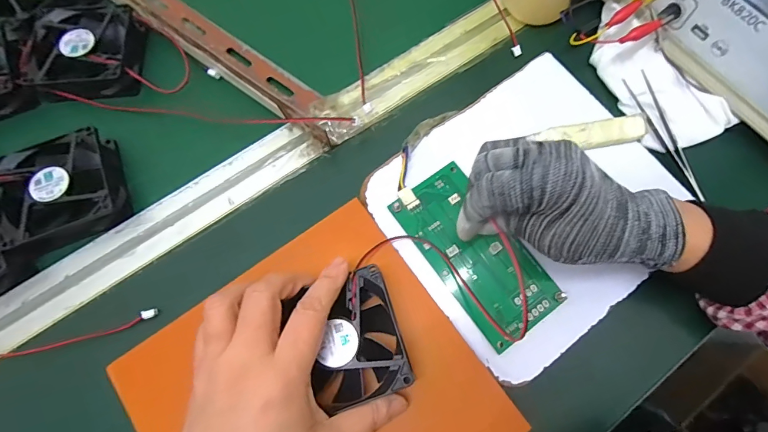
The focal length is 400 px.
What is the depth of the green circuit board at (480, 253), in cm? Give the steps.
Edge pixels: (418, 183), (534, 326)
Real size across the line of sight ≈ 13.7 cm
Apparent size = √((534 − 418)² + (326 − 183)²) = 184 px
Depth = focal length × real size / apparent size = 400 × 13.7 / 184 = 29.8 cm
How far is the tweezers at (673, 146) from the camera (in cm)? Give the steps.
Edge pixels: (640, 72), (705, 200)
Real size across the line of sight ≈ 11.9 cm
Apparent size = √((705 − 640)² + (200 − 72)²) = 144 px
Depth = focal length × real size / apparent size = 400 × 11.9 / 144 = 33.1 cm
